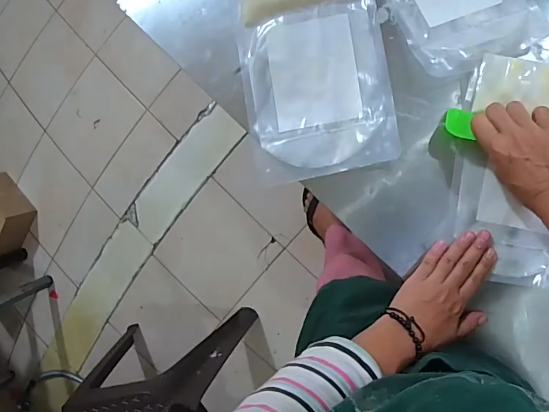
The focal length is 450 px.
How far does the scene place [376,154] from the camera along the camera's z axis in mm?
460

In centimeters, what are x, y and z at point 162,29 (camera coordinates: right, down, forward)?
(-14.9, -21.3, 51.4)

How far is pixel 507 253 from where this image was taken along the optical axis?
1.470ft

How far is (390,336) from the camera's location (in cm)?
41.3

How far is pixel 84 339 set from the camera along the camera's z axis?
1399 mm

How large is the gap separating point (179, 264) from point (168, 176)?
252mm

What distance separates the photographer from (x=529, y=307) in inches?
17.84

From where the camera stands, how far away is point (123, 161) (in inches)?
51.18

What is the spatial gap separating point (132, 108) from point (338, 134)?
978mm

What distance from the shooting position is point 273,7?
474 mm

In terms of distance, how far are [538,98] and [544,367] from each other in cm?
32.0

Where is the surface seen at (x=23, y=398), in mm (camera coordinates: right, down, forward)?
(-1125, 697, 1580)

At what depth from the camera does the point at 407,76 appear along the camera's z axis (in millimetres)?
455

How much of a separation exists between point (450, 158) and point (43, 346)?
1537 millimetres

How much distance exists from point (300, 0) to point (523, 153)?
0.290 meters

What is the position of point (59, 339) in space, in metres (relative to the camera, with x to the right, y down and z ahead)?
(-0.781, 0.402, 1.411)

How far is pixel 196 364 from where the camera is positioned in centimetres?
105.1

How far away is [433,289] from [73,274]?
126.4 centimetres
